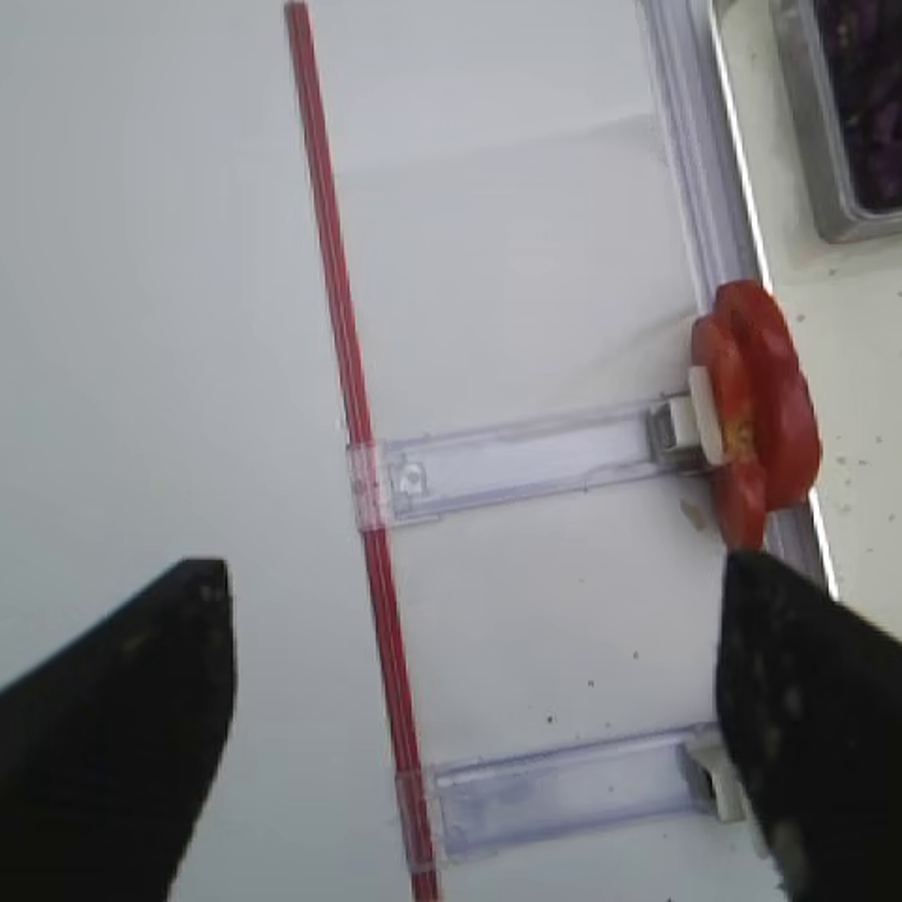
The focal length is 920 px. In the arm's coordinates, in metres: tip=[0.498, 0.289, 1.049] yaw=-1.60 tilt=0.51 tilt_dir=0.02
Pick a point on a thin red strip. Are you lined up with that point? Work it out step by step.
Thin red strip: pixel (399, 703)
Spot straight below the gripper: (484, 557)
Error right in the image ≈ -0.037 m
Error up in the image ≈ -0.061 m
Image right, in the arm's axes = (cos(yaw), sin(yaw)) = (cos(-1.60), sin(-1.60)) = (-0.029, -1.000)
Image up, in the arm's axes = (-sin(yaw), cos(yaw)) = (1.000, -0.029)
Move = error right * image right + error up * image up = -0.037 * (-0.029, -1.000) + (-0.061) * (1.000, -0.029) = (-0.060, 0.039) m
Target = tip + move = (0.498, 0.289) + (-0.060, 0.039) = (0.438, 0.328) m
Length of the move = sqrt((-0.060)^2 + 0.039^2) = 0.072 m
Lined up (within 0.02 m)? 0.072 >= 0.02, so no
